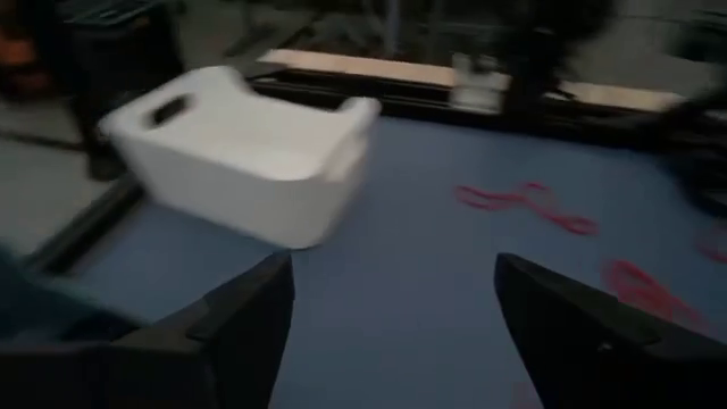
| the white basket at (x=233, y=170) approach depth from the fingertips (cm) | 15.5 |
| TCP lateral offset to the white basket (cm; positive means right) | -10.4 |
